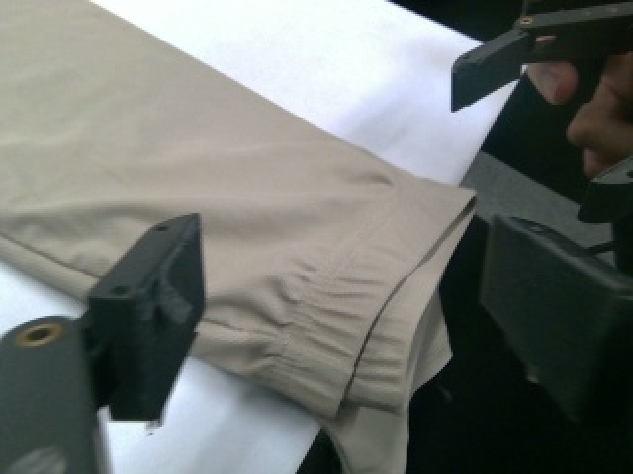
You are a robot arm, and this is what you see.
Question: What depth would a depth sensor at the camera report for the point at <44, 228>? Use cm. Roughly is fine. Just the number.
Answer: 17

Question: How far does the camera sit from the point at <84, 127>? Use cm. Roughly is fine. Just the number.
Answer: 21

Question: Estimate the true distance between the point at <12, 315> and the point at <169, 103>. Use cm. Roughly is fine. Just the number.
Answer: 15

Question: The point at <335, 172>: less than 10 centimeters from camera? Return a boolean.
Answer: false

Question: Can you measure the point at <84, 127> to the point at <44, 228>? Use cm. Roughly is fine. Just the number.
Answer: 7

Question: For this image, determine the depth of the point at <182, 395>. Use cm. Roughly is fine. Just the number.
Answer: 15

